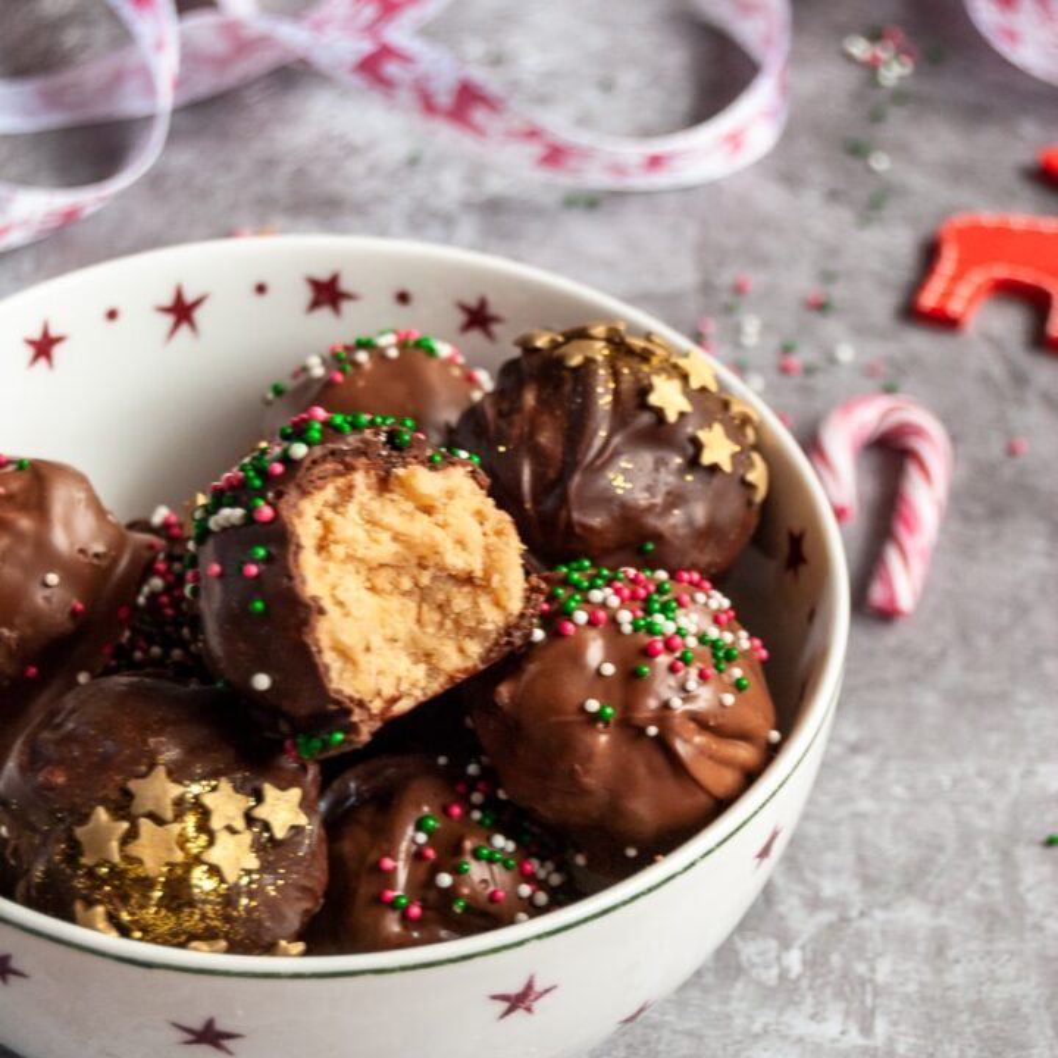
In this image, which is closer: the truffle with gold stars at (619, 450) or the candy cane at (910, 494)? Answer in JSON.
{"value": "truffle with gold stars"}
Does the truffle with gold stars at (619, 450) fit in 58 millimeters of space side to side? Answer in JSON.
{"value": true}
Compute the depth of the chocolate truffle at (354, 576) in camera coordinates. I need it in millimeters. A rough figure will do. Answer in JSON.
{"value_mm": 227}
To grasp the chocolate truffle at (354, 576), what opening width is needed? I need it in millimeters. A rough figure will do. Answer in JSON.
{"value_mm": 32}
